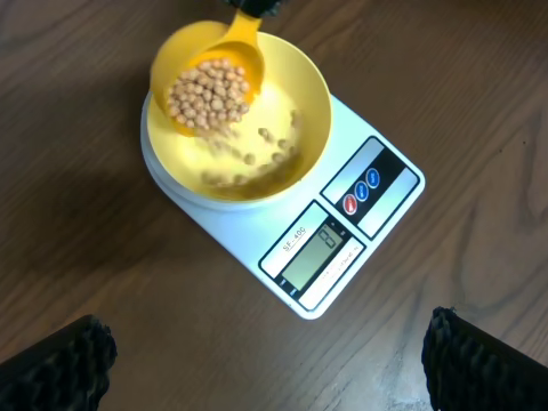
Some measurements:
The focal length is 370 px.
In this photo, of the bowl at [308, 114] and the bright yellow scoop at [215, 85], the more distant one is the bowl.
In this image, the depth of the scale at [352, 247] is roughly 0.289 m.
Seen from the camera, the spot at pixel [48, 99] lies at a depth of 0.325 m.
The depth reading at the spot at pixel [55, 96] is 0.325 m.
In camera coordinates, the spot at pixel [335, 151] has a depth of 0.300 m.
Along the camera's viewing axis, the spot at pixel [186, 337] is 0.283 m out.
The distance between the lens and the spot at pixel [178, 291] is 0.291 m.
